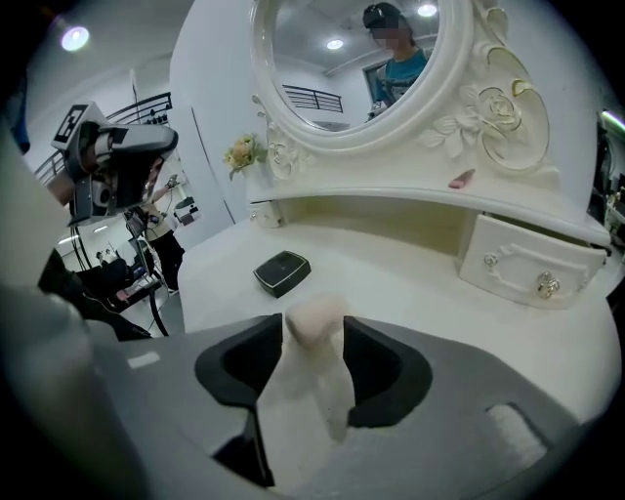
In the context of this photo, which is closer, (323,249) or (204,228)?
(323,249)

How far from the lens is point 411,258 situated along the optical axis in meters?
0.177

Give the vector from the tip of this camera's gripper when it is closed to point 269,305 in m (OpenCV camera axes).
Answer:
(-0.047, 0.021, 0.067)

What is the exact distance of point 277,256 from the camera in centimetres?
22.8

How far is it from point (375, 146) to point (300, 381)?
0.342 metres

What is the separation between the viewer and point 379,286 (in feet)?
0.514

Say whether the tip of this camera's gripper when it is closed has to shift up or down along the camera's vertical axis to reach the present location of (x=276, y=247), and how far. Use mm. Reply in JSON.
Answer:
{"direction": "up", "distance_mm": 51}

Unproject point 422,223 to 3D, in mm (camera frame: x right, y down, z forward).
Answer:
(200, -42, 229)

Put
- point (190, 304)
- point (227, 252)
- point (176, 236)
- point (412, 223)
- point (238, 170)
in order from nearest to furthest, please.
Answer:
point (190, 304) < point (412, 223) < point (227, 252) < point (238, 170) < point (176, 236)

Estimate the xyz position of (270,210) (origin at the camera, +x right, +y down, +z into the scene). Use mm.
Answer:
(-107, -95, 374)

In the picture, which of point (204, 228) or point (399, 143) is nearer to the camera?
point (399, 143)

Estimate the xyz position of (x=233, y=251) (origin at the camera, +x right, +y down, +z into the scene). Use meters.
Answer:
(-0.197, 0.013, 0.348)

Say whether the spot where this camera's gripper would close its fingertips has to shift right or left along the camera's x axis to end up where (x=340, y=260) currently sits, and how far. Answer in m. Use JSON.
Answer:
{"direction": "right", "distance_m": 0.050}

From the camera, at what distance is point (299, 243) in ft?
0.965

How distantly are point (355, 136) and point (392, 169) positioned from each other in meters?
0.093

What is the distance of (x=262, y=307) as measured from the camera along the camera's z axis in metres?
0.173

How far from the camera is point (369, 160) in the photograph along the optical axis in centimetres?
25.5

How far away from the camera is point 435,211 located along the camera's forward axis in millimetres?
204

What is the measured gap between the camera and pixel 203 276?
0.275 meters

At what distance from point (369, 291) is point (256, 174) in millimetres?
575

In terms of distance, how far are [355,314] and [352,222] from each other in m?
0.220

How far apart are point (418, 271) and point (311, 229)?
0.234m

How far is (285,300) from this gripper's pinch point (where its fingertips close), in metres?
0.074

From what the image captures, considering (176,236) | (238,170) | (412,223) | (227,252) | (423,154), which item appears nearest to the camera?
(423,154)

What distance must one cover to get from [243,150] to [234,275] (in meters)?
0.457

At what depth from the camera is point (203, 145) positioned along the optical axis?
42.17 inches

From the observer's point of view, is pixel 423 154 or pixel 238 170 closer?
pixel 423 154
